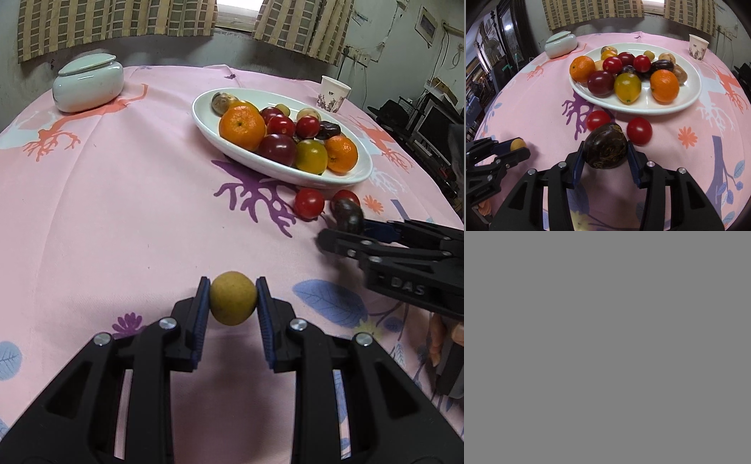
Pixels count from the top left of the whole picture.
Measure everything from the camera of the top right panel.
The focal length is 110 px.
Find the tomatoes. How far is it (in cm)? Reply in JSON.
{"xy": [598, 120], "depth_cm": 12.7}
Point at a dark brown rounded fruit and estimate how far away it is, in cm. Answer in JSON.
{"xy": [605, 145], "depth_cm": 9.8}
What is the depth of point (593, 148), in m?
0.10
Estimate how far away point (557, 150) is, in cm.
13.5
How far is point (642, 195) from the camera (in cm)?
9.0
